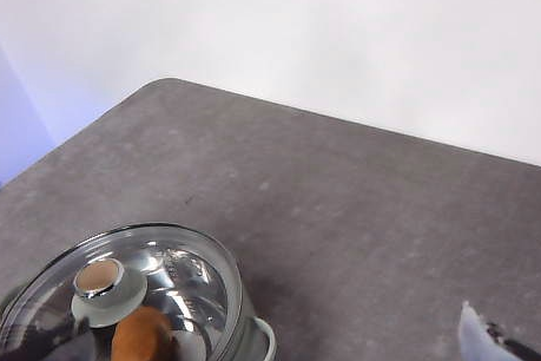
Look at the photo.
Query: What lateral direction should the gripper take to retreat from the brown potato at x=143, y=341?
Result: Right
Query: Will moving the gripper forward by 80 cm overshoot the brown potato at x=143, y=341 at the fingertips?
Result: Yes
